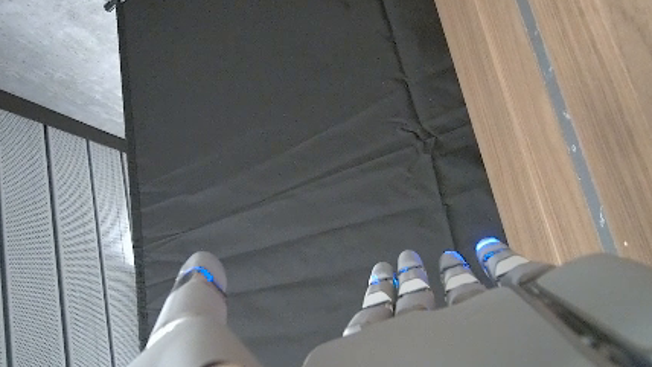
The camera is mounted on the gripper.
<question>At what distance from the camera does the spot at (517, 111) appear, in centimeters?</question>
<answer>35.2 centimeters</answer>
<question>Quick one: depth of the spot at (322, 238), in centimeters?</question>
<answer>70.8 centimeters</answer>
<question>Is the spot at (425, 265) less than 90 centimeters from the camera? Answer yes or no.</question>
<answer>Yes</answer>
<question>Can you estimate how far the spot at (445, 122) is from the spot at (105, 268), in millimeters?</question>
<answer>1591 millimeters</answer>
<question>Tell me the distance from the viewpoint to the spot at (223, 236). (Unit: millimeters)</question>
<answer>794 millimeters</answer>
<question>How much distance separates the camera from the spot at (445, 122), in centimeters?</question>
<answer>63.1 centimeters</answer>
